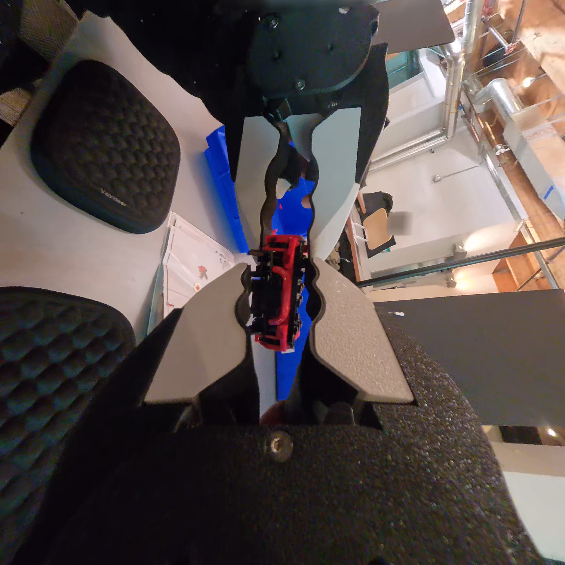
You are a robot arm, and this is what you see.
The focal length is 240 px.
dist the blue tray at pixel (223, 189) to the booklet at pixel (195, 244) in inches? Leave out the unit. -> 4.8
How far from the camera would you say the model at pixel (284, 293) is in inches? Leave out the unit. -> 5.0
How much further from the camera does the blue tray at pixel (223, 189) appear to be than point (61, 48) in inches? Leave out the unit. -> 6.5
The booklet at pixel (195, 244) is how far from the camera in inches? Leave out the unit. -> 13.6
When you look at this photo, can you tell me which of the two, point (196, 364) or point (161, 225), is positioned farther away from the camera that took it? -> point (161, 225)
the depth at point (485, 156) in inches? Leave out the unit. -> 180.0
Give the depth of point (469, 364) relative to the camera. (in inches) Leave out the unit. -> 21.4
